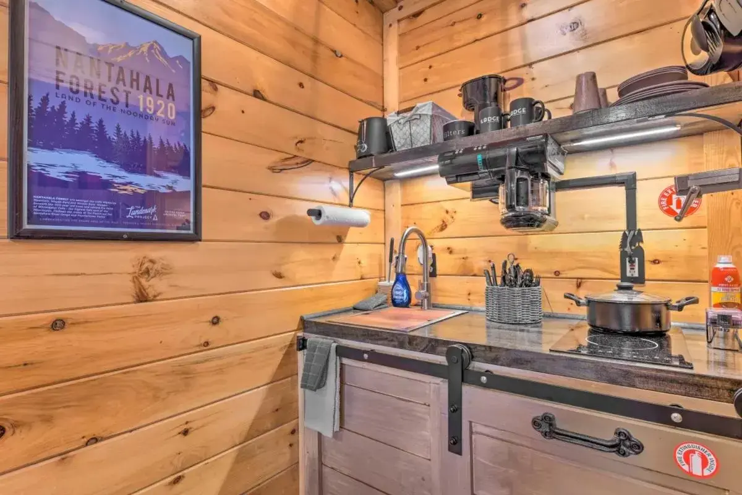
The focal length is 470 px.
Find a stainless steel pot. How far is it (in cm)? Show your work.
Position in the image: (629, 310)
Edges: (564, 295), (697, 302)
Size in pixels = √((697 − 564)² + (302 − 295)²) = 133 px
True size ≈ 33.2 cm
Distance = focal length × true size ÷ size in pixels = 470 × 33.2 ÷ 133 = 117.3 cm
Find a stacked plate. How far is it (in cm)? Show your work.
Position in the image: (656, 85)
Edges: (618, 93), (708, 85)
Size in pixels = √((708 − 618)² + (93 − 85)²) = 90 px
True size ≈ 23.1 cm
Distance = focal length × true size ÷ size in pixels = 470 × 23.1 ÷ 90 = 120.6 cm
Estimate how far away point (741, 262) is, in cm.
124.4
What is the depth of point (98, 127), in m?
1.11
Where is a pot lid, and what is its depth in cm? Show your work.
Position in the image: (627, 296)
Edges: (585, 296), (669, 298)
Size in pixels = √((669 − 585)² + (298 − 296)²) = 84 px
True size ≈ 21.3 cm
Distance = focal length × true size ÷ size in pixels = 470 × 21.3 ÷ 84 = 119.2 cm
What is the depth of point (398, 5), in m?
1.98
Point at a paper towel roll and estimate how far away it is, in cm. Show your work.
Position in the image: (339, 216)
Edges: (307, 213), (370, 218)
Size in pixels = √((370 − 307)² + (218 − 213)²) = 63 px
True size ≈ 21.7 cm
Distance = focal length × true size ÷ size in pixels = 470 × 21.7 ÷ 63 = 161.9 cm
